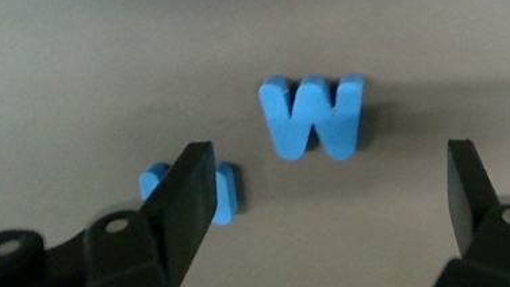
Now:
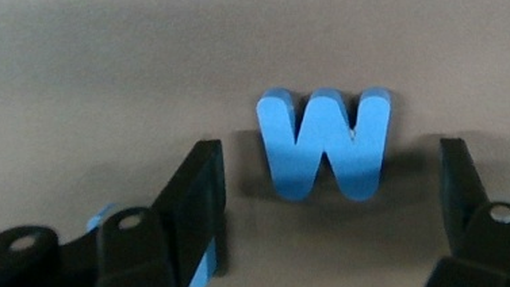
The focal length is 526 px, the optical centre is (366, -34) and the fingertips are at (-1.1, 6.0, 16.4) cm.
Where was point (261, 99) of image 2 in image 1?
[261, 86]
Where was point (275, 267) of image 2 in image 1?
[282, 205]
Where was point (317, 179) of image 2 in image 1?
[307, 147]
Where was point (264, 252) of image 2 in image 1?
[273, 195]
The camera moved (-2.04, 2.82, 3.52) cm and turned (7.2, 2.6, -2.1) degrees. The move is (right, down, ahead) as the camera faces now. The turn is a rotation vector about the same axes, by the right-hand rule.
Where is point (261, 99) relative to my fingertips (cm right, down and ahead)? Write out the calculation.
In image 1: (261, 86)
Lens distortion: small
Corrected for the turn = (261, 86) rotated by (-7.2, -2.6, 2.1) degrees = (226, 155)
Parallax in y = 155 - 99 = 56 px
Pixels from centre = 155 - (-34) = 189 px
Depth = (focal length * move down - pixels from centre * move ahead) / parallax = (526 * 2.82 - 189 * 3.52) / 56 = (1483.32 - 665.28) / 56 = 818.04 / 56 = 14.6 cm
Right of the camera = (x - centre x) * depth / focal length = (261 - 366) * 14.6 / 526 = -2.9 cm
Down from the camera = (y - centre y) * depth / focal length = (99 - (-34)) * 14.6 / 526 = 3.7 cm
Offset = (right, down, depth) - fingertips = (-2.9, 3.7, 14.6) - (-1.1, 6.0, 16.4) = (-1.8, -2.3, -1.8) cm
Between the fingers? no
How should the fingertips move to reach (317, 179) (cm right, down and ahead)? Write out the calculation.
In image 1: (307, 147)
Lens distortion: small
Corrected for the turn = (307, 147) rotated by (-7.2, -2.6, 2.1) degrees = (271, 223)
Parallax in x = 271 - 317 = -46 px
Pixels from centre = 271 - 366 = -95 px
Depth = (focal length * move right - pixels from centre * move ahead) / parallax = (526 * (-2.04) - (-95) * 3.52) / (-46) = (-1073.04 - (-334.4)) / (-46) = -738.64 / (-46) = 16.1 cm
Right of the camera = (x - centre x) * depth / focal length = (317 - 366) * 16.1 / 526 = -1.5 cm
Down from the camera = (y - centre y) * depth / focal length = (179 - (-34)) * 16.1 / 526 = 6.5 cm
Offset = (right, down, depth) - fingertips = (-1.5, 6.5, 16.1) - (-1.1, 6.0, 16.4) = (-0.4, 0.5, -0.3) cm
Between the fingers? yes
